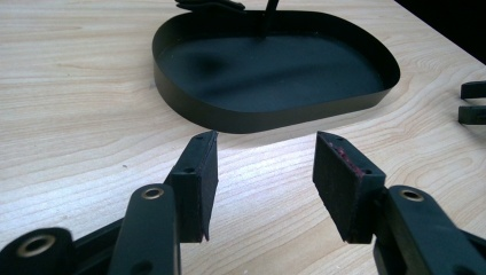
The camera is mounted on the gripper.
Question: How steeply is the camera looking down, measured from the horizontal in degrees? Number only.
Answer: 51

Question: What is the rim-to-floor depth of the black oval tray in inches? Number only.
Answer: 1

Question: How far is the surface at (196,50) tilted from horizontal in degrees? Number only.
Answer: 1

